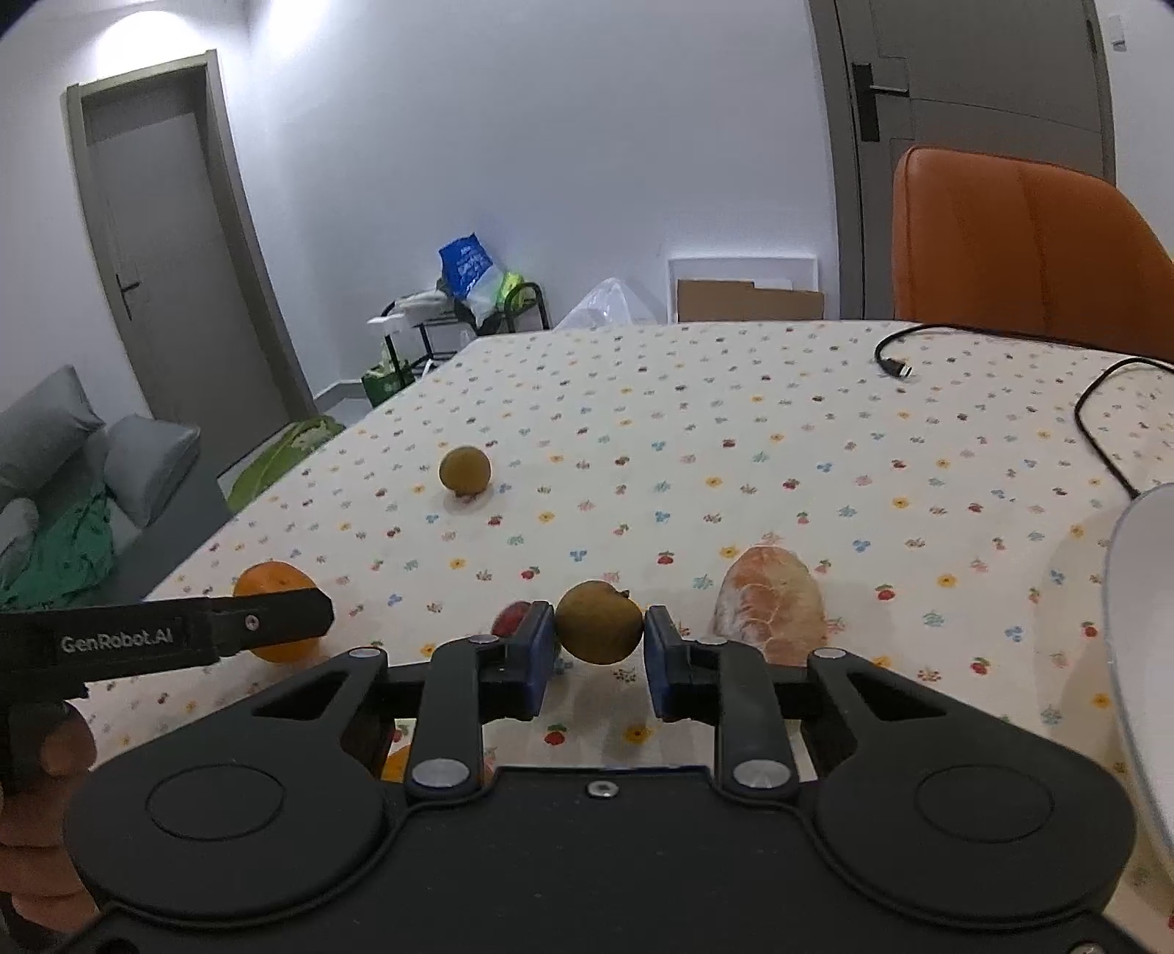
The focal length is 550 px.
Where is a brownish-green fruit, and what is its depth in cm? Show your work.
Location: (467, 472)
Edge pixels: (464, 446), (464, 495)
Apparent size = 495 - 446 = 49 px
True size: about 2.6 cm
Depth = focal length * true size / apparent size = 550 * 2.6 / 49 = 29.2 cm
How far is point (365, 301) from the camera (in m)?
2.177
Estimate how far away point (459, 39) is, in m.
1.359
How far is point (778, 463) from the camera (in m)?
0.263
